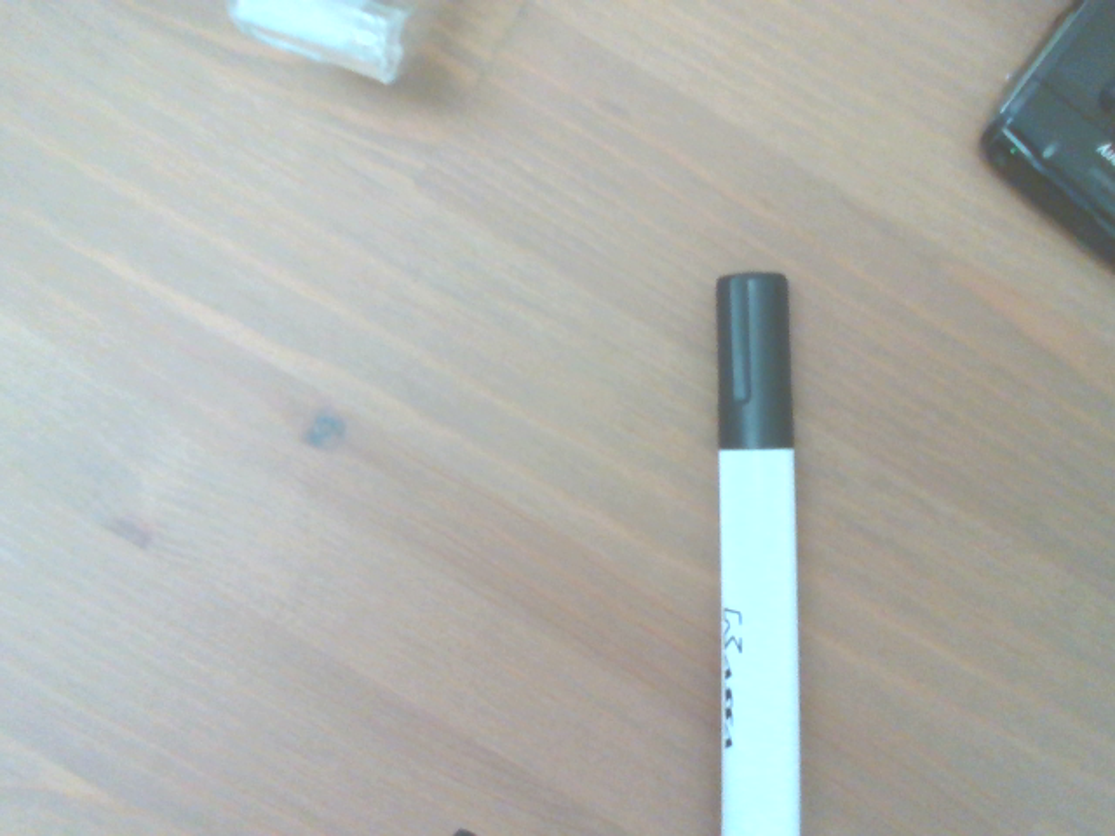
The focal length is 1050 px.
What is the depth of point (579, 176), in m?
0.235
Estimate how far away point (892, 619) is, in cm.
23.8
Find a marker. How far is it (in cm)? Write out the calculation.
Location: (760, 713)
Edges: (721, 555), (795, 554)
Apparent span = sqrt((795 - 721)**2 + (555 - 554)**2) = 74 px
Real span ~ 1.5 cm
Depth = focal length * real span / apparent span = 1050 * 1.5 / 74 = 21.3 cm
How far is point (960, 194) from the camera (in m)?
0.236
